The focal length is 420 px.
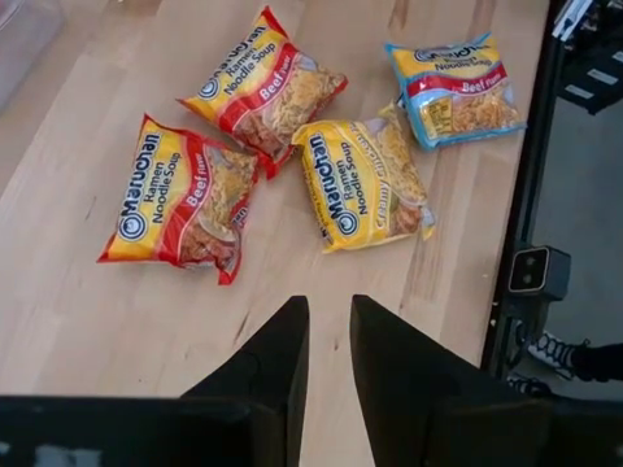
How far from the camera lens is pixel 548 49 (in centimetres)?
53.5

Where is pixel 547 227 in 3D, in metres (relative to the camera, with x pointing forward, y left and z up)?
(1.481, -0.806, 0.020)

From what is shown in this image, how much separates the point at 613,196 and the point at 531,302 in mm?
1486

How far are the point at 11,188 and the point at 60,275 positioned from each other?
91 millimetres

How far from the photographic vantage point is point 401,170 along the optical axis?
1.311ft

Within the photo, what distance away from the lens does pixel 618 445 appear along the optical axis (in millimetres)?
37

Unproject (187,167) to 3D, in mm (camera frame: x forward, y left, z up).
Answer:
(345, 103, 55)

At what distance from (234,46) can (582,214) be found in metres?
1.51

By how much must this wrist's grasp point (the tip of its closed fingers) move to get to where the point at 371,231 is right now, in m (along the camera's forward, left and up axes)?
(0.273, -0.050, 0.022)

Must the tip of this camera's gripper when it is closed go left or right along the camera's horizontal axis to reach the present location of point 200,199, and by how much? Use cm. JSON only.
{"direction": "left", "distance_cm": 9.6}

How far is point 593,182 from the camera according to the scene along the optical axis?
1574 mm

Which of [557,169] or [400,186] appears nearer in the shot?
[400,186]

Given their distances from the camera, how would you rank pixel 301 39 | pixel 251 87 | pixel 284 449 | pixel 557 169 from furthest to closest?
pixel 557 169 → pixel 301 39 → pixel 251 87 → pixel 284 449

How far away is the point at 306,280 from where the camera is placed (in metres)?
0.40

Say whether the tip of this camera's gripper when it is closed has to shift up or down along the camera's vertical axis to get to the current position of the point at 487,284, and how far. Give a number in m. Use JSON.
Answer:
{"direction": "down", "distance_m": 0.032}

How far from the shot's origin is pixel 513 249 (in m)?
0.45

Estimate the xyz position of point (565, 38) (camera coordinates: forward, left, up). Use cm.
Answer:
(54.4, -31.8, 24.5)

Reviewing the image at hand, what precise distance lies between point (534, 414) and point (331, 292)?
364mm

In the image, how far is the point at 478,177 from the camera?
0.47 metres

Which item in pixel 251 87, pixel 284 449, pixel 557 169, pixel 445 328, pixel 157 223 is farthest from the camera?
pixel 557 169

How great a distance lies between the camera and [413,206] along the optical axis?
0.40 m

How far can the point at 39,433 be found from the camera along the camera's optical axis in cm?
3.5

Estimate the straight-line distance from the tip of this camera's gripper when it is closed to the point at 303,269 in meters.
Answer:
0.29

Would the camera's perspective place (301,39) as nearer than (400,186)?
No

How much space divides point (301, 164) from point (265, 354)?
36.3 cm

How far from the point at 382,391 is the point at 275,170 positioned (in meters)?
0.33

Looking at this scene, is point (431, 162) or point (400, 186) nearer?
point (400, 186)
